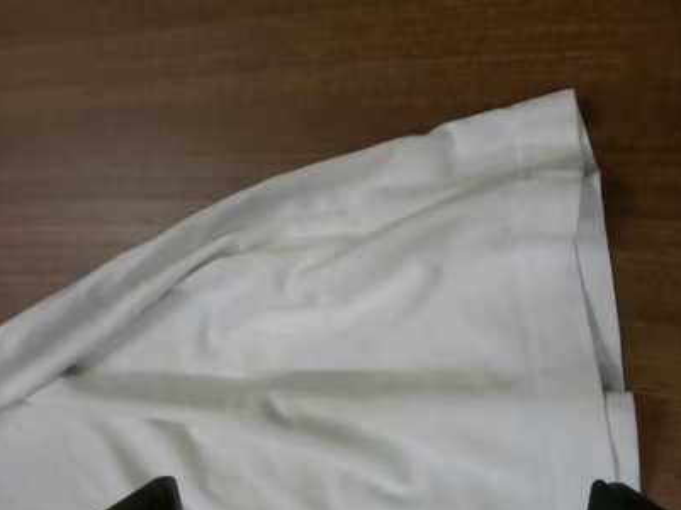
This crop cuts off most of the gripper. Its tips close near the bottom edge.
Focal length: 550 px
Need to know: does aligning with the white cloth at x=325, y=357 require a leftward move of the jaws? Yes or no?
yes

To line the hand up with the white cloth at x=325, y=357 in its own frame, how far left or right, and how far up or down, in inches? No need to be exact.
1 to the left, then 2 down

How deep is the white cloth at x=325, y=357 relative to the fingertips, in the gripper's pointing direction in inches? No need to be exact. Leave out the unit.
6

